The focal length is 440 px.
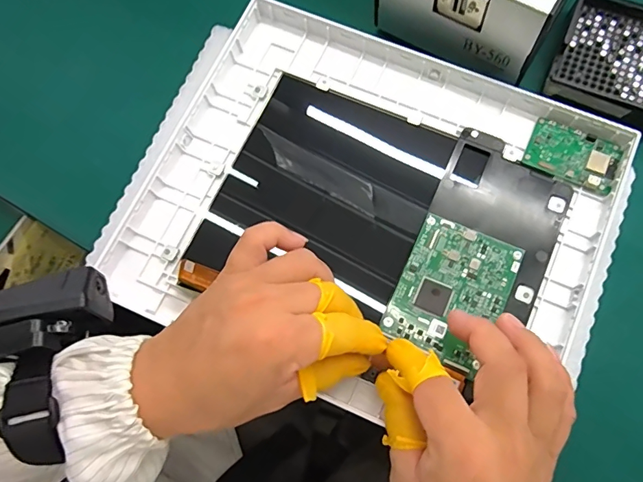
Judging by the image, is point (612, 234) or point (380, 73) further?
point (380, 73)

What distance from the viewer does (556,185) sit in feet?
1.007

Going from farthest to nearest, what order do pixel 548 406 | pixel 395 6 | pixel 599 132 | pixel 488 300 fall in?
1. pixel 395 6
2. pixel 599 132
3. pixel 488 300
4. pixel 548 406

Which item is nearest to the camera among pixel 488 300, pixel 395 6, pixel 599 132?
pixel 488 300

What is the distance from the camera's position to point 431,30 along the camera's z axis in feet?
1.130

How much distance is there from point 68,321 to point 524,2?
0.326 metres

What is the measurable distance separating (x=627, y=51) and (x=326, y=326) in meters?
0.322

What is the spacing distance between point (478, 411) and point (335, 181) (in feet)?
3.473

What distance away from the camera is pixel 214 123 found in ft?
1.162

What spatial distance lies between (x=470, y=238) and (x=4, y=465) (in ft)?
0.954

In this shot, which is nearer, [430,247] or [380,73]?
[430,247]

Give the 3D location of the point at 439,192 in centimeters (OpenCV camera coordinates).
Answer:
(8.4, -3.4, 31.2)

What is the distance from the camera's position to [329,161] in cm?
121.8

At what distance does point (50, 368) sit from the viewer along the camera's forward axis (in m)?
0.235

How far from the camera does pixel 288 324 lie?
219 millimetres

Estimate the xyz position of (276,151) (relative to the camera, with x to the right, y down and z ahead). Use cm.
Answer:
(-11.2, -22.7, 118.2)

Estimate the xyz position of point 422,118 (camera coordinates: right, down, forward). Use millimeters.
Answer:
(75, -90, 333)

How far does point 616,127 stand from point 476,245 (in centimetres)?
13.4

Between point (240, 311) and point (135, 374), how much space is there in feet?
0.216

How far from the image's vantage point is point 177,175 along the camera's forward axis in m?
0.348

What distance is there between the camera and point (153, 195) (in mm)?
335

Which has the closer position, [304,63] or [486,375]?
[486,375]

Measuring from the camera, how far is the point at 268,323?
217mm
